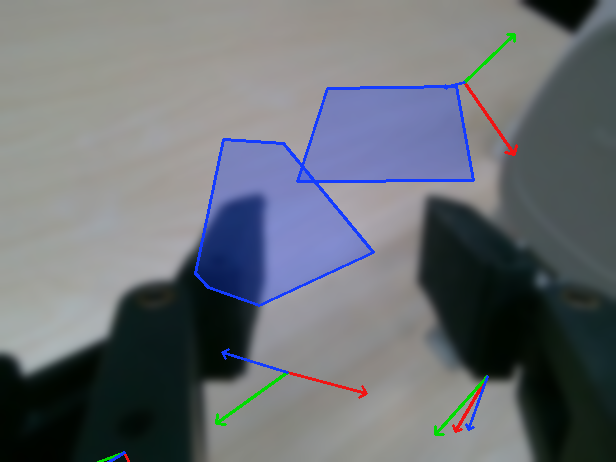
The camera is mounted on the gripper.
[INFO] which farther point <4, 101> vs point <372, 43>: point <372, 43>
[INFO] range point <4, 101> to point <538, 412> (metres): 0.357
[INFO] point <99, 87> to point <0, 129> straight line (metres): 0.073
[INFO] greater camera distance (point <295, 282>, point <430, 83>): point <430, 83>
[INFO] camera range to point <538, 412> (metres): 0.070
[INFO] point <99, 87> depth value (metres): 0.317
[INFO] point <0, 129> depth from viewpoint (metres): 0.278
